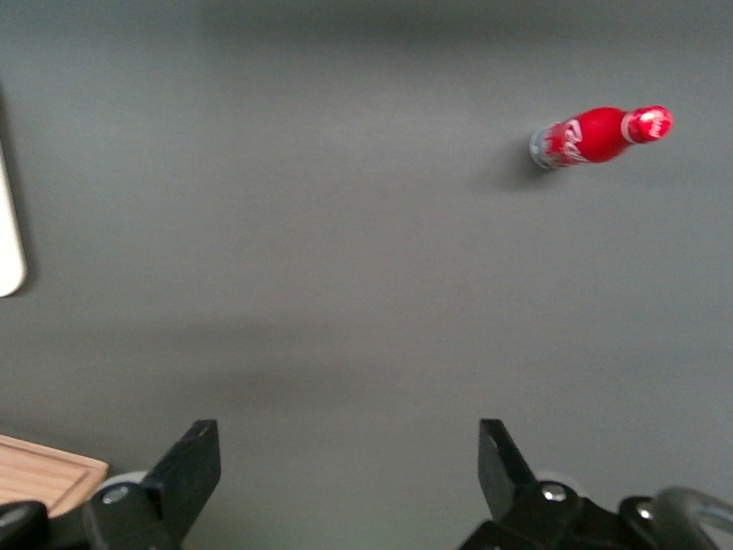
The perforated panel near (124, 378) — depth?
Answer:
The camera can't see the perforated panel from here.
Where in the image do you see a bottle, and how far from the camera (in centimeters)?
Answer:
(598, 135), 39.4 centimeters
